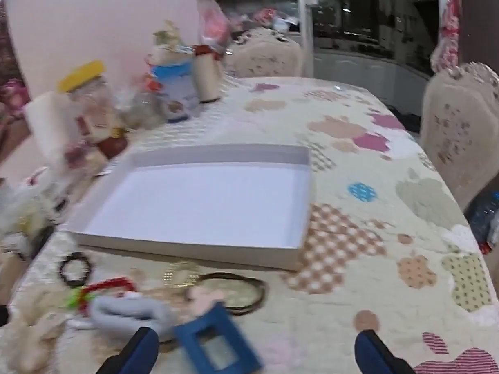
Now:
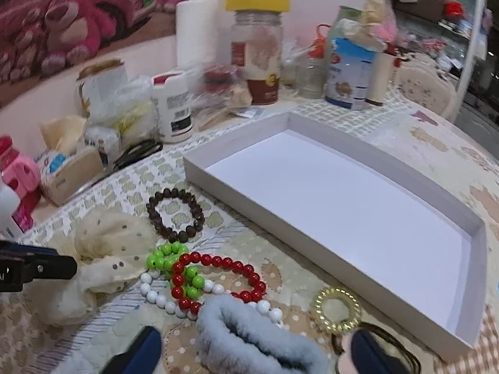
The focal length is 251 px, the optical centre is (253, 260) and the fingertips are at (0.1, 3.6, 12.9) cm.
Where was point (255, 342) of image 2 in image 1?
[118, 313]
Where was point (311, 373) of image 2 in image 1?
[156, 317]
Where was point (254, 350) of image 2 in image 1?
[118, 317]
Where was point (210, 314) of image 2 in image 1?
[93, 310]
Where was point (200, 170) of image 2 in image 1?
[79, 233]
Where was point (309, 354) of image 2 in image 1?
[149, 306]
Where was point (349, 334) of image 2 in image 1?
[196, 287]
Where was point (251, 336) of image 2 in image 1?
[115, 310]
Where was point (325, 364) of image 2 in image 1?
[165, 308]
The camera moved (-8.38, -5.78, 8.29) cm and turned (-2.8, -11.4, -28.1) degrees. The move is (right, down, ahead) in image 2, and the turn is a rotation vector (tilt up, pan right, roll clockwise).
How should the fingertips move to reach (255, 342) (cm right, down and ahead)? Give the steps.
Same point in image 1: (118, 313)
Lens distortion: large, but it has little effect on this depth
Corrected for the turn = (118, 313) rotated by (2.8, 11.4, 28.1) degrees = (170, 245)
Disparity in y = 245 - 342 = -97 px
Pixels from centre = 245 - 260 = -15 px
Depth = (focal length * move down - pixels from centre * move ahead) / disparity = (251 * (-5.78) - (-15) * 8.29) / (-97) = (-1450.78 - (-124.35)) / (-97) = -1326.43 / (-97) = 13.7 cm
Right of the camera ≈ 0.1 cm
Down from the camera ≈ 4.7 cm
Offset = (right, down, depth) - fingertips = (0.1, 4.7, 13.7) - (0.1, 3.6, 12.9) = (0.0, 1.1, 0.8) cm
Between the fingers? maybe
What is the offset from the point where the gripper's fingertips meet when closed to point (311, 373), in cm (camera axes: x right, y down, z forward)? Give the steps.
Same point in image 1: (156, 317)
Lens distortion: too large to triangulate
Depth by eye ≈ 12.2 cm
Right of the camera ≈ 3.1 cm
Down from the camera ≈ 6.1 cm
Offset = (right, down, depth) - fingertips = (3.1, 6.1, 12.2) - (0.1, 3.6, 12.9) = (3.0, 2.5, -0.7) cm
Between the fingers? no
